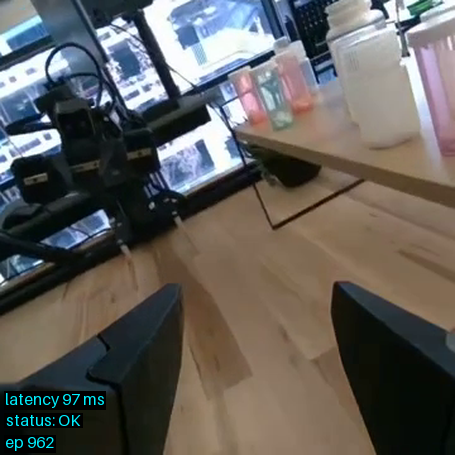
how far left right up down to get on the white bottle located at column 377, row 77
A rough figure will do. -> right: 0.07 meters / up: 0.05 meters
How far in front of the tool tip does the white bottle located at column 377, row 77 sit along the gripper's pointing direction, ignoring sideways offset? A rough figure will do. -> 0.14 meters
